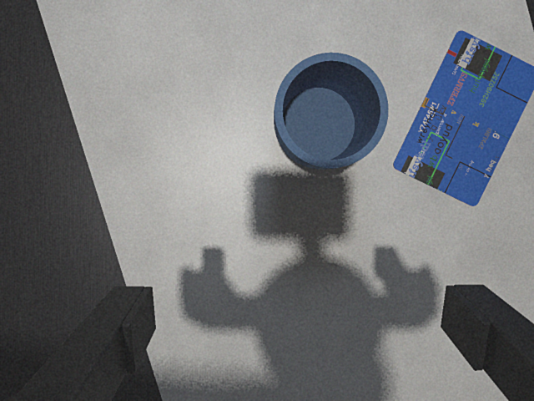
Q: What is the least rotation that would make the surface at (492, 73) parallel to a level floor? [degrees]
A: 0
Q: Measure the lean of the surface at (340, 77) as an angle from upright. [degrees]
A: 2
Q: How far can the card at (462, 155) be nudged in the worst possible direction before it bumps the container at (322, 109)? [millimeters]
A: 25
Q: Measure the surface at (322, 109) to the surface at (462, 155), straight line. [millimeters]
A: 85
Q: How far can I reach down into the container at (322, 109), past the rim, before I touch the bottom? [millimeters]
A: 39
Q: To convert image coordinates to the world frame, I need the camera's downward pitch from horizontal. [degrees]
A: 88
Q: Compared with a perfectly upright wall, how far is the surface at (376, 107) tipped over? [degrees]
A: 2
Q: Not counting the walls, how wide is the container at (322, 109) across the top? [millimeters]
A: 44
